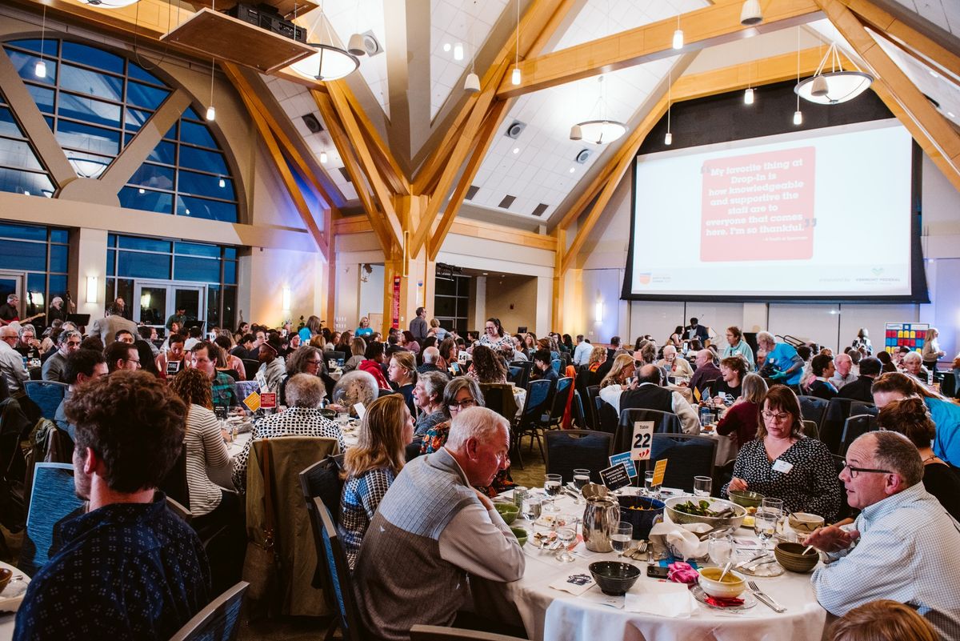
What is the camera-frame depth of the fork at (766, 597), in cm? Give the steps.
Edges: (748, 582), (783, 612)
Real span parallel to the image plane: about 13.9 cm
Span in pixels = sqrt((783 - 748)^2 + (612 - 582)^2) = 46 px
Focal length: about 630 px
Depth = focal length * real span / span in pixels = 630 * 13.9 / 46 = 190.4 cm
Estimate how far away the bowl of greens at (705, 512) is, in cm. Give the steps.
Edges: (664, 507), (744, 517)
Real span parallel to the image plane: about 30.7 cm
Span in pixels = sqrt((744 - 664)^2 + (517 - 507)^2) = 81 px
Depth = focal length * real span / span in pixels = 630 * 30.7 / 81 = 238.8 cm
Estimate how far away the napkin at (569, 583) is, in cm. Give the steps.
Edges: (550, 587), (595, 581)
Real span parallel to the image plane: about 14.2 cm
Span in pixels = sqrt((595 - 550)^2 + (587 - 581)^2) = 45 px
Depth = focal length * real span / span in pixels = 630 * 14.2 / 45 = 198.8 cm
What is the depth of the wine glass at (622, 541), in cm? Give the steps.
Edges: (622, 521), (620, 557)
Real span parallel to the image plane: about 12.6 cm
Span in pixels = sqrt((622 - 620)^2 + (557 - 521)^2) = 36 px
Depth = focal length * real span / span in pixels = 630 * 12.6 / 36 = 220.5 cm
